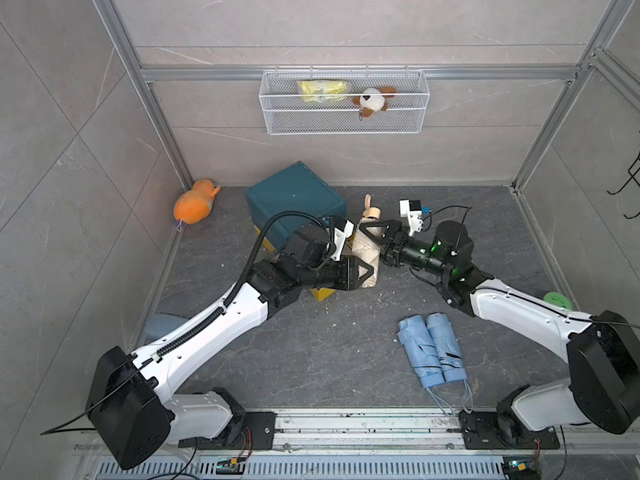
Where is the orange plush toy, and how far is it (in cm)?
(192, 207), 107.6 cm
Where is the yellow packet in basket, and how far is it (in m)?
(321, 92), 0.853 m
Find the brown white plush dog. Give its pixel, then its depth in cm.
(370, 101), 86.8 cm
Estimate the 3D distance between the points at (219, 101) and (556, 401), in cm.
105.1
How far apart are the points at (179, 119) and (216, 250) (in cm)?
42.3
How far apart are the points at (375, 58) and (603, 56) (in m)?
0.56
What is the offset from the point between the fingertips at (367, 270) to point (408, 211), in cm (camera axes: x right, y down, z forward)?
9.0, -12.8, 0.2
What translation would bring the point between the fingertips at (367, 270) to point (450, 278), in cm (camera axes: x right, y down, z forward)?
15.0, -0.1, -9.6
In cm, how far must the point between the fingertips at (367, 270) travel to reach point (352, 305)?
23.2
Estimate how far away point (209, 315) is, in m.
0.48
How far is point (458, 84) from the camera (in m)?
0.98
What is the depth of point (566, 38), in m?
0.88
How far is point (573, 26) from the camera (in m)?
0.86
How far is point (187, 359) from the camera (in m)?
0.44
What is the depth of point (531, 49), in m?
0.91
